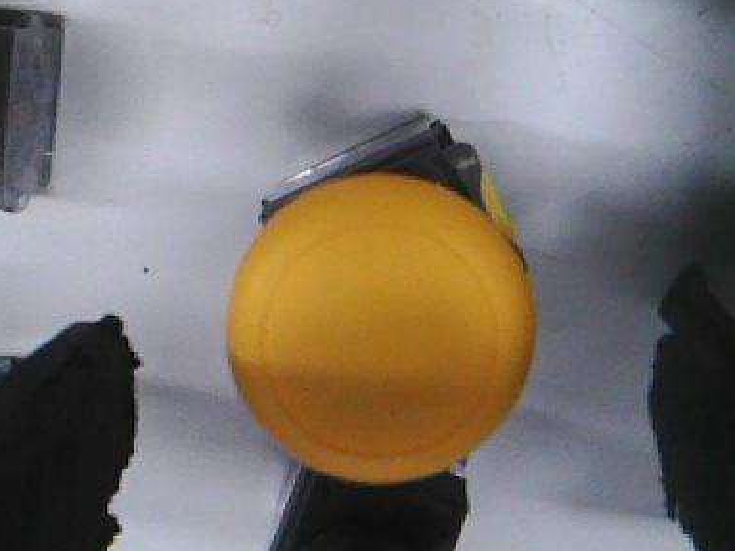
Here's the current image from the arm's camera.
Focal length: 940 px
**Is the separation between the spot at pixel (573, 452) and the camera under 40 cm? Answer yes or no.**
Yes

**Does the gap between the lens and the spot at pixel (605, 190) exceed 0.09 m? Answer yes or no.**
Yes

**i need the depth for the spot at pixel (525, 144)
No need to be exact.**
Depth: 18 cm.

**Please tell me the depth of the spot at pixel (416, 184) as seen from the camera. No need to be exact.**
I'd estimate 12 cm.

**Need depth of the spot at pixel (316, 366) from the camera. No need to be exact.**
Looks like 12 cm.

